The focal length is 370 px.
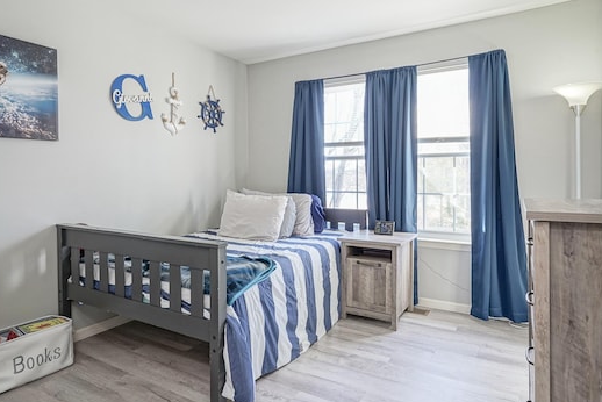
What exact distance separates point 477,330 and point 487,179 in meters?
1.14

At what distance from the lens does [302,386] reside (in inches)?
81.2

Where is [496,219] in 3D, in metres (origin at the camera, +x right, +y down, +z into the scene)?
(1.52, 0.14, 2.86)

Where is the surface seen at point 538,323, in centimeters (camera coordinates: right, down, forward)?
(73, 37, 115)

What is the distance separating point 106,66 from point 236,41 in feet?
3.92

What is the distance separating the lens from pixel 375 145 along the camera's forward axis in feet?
10.8

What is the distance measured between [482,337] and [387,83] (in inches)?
84.8

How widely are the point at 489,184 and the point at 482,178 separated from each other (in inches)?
2.7

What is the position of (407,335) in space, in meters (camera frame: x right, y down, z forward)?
(0.77, 0.96, 2.70)

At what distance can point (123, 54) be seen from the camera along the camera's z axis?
110 inches

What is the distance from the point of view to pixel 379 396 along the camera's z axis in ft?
6.43

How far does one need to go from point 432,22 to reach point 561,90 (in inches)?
44.3

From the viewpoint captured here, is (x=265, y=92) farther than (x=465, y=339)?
Yes

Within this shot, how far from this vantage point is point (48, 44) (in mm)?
2342

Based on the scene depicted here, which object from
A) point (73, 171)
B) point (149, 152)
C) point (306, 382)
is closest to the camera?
point (306, 382)

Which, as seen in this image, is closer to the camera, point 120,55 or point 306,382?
point 306,382

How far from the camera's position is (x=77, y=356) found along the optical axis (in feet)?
7.85

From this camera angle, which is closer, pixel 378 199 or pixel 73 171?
pixel 73 171

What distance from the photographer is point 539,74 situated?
2.71 m

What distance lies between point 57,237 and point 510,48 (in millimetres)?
3561

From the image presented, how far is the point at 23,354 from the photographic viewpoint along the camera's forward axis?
2061mm

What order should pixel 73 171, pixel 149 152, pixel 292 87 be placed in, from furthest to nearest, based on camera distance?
pixel 292 87 → pixel 149 152 → pixel 73 171

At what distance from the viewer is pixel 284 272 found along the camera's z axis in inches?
92.0
